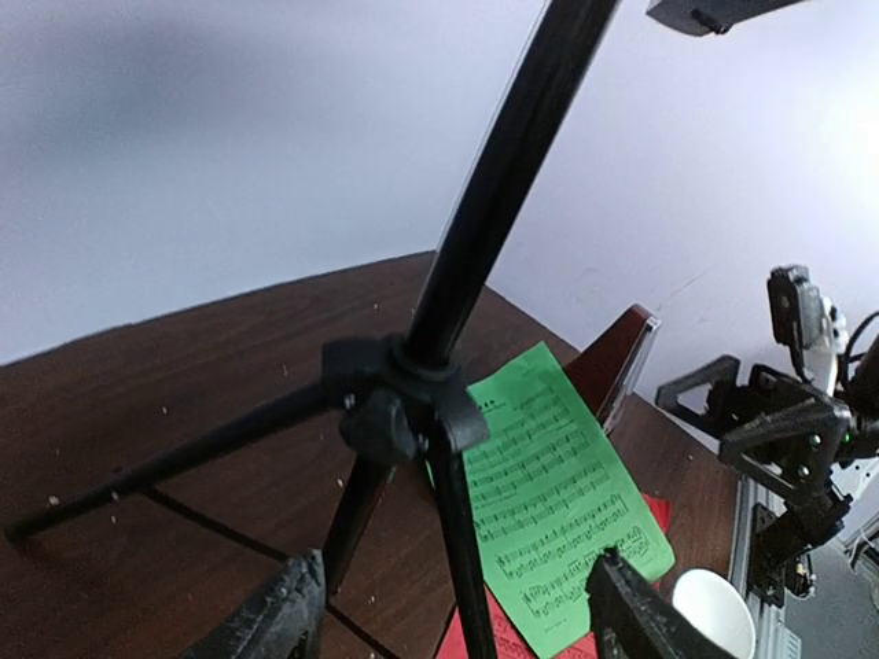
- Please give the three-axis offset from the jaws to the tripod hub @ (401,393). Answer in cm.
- left 1.9 cm; up 0.6 cm; forward 7.1 cm
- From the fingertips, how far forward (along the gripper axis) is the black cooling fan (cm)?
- not in frame
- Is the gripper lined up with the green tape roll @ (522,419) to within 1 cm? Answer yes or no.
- not visible
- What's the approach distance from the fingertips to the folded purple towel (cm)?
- can't see any folded purple towel
